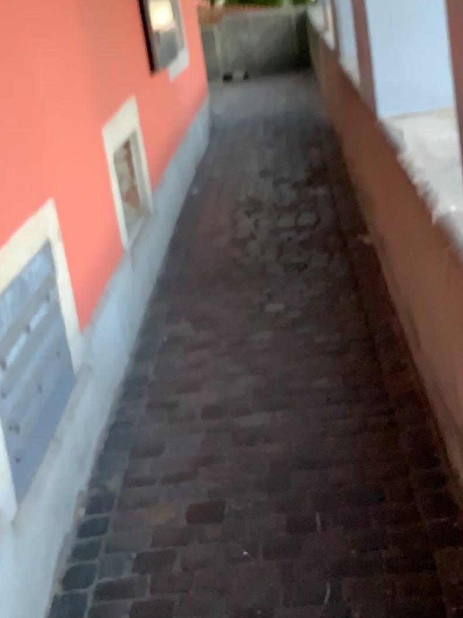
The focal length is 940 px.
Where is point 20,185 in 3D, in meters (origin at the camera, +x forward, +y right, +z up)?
(2.38, -0.53, 0.31)

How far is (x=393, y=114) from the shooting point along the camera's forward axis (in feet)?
10.4

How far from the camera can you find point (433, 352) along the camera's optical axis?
2.74 m

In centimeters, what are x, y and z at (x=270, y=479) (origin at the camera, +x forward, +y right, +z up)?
(252, 10, -44)

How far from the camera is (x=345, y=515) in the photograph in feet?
7.65

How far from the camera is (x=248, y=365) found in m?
3.20

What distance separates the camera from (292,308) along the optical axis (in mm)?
3613

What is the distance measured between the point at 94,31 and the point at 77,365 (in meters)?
1.42

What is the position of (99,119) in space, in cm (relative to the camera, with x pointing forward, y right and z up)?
(342, -49, 69)

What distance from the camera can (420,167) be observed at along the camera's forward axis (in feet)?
9.22

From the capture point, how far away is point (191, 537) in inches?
92.1

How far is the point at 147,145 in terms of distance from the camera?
4667 mm

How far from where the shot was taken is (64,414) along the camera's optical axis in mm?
2606

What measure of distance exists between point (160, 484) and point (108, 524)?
20cm
